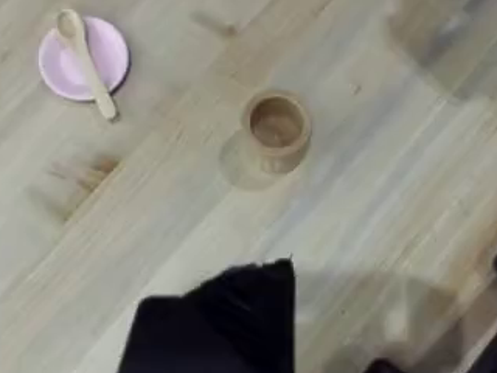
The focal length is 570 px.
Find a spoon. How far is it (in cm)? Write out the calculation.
Pixel: (70, 24)
Endpoints: (64, 9), (104, 117)
Size in pixels = √((104 - 64)² + (117 - 9)²) = 115 px
True size ≈ 10.7 cm
Distance from the camera = focal length × true size / size in pixels = 570 × 10.7 / 115 = 53.0 cm
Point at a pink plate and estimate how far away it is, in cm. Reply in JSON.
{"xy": [107, 47], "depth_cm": 51.5}
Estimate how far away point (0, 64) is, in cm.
51.4
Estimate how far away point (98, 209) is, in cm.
50.1
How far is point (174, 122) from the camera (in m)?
0.52
